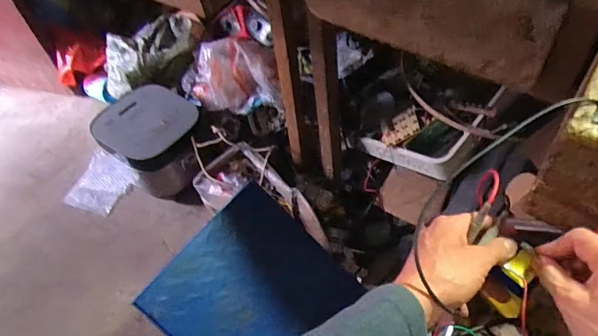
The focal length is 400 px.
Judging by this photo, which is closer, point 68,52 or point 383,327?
point 383,327

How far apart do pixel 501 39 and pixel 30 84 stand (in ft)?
6.69

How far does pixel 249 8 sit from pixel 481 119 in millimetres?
789

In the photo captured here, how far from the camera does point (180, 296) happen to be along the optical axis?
77.0 cm

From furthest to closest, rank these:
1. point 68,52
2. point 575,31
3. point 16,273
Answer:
point 68,52 → point 16,273 → point 575,31

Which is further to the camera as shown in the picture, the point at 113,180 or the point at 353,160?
the point at 113,180

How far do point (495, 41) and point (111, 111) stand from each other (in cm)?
117.2

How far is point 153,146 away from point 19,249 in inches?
19.73

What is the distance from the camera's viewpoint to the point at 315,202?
109.6 cm

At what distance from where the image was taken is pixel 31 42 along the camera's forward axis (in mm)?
1796

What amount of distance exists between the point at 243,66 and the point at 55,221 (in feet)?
2.64

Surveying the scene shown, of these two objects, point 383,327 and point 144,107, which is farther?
point 144,107

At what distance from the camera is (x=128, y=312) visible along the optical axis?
42.48 inches

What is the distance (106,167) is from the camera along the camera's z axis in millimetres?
1462

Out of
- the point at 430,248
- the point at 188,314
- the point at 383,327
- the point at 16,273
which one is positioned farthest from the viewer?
the point at 16,273

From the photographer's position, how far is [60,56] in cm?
165.4

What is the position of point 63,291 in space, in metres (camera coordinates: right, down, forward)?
(-0.748, 0.392, 1.300)

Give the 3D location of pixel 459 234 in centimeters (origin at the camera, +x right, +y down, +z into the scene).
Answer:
(14.9, 6.1, 37.0)

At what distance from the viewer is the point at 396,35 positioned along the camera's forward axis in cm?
65.5

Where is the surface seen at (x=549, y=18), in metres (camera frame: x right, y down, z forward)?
(0.310, -0.186, 0.496)

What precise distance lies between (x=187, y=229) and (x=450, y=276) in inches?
41.90

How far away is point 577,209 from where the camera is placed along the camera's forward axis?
1.291 ft

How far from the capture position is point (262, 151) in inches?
45.79
